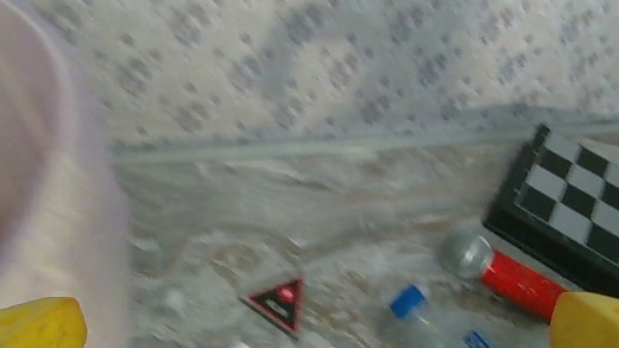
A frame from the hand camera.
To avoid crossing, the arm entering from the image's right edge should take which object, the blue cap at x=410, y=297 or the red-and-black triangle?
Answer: The blue cap.
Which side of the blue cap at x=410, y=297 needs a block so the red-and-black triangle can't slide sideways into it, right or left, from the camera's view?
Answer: Left.
